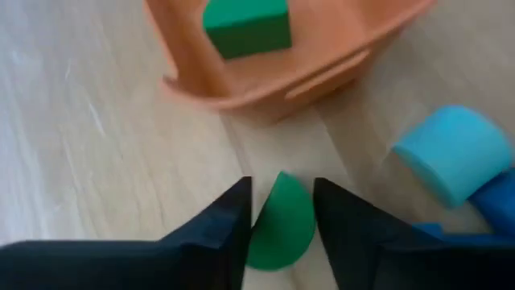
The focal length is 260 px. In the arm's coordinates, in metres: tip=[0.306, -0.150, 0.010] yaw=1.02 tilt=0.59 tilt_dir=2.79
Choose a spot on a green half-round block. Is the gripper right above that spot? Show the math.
Green half-round block: pixel (278, 225)
Spot straight below the gripper: (283, 193)
Offset right in the image ≈ -0.002 m
Offset up in the image ≈ -0.013 m
Image right, in the arm's axes = (cos(yaw), sin(yaw)) = (cos(1.02), sin(1.02)) = (0.523, 0.852)
Image up, in the arm's axes = (-sin(yaw), cos(yaw)) = (-0.852, 0.523)
Move = offset right · image right + offset up · image up = -0.002 · (0.523, 0.852) + (-0.013) · (-0.852, 0.523) = (0.010, -0.009) m
Goal = tip + move = (0.306, -0.150) + (0.010, -0.009) = (0.316, -0.159) m
Distance to move = √(0.010² + (-0.009)²) = 0.013 m
Lined up (within 0.02 m)? 0.013 < 0.02, so yes
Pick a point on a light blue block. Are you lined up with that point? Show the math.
Light blue block: pixel (455, 153)
Spot straight below the gripper: (283, 193)
Offset right in the image ≈ 0.069 m
Offset up in the image ≈ 0.014 m
Image right, in the arm's axes = (cos(yaw), sin(yaw)) = (cos(1.02), sin(1.02)) = (0.523, 0.852)
Image up, in the arm's axes = (-sin(yaw), cos(yaw)) = (-0.852, 0.523)
Move = offset right · image right + offset up · image up = 0.069 · (0.523, 0.852) + 0.014 · (-0.852, 0.523) = (0.024, 0.066) m
Goal = tip + move = (0.306, -0.150) + (0.024, 0.066) = (0.330, -0.084) m
Distance to move = √(0.024² + 0.066²) = 0.070 m
Lined up (within 0.02 m)? 0.070 ≥ 0.02, so no
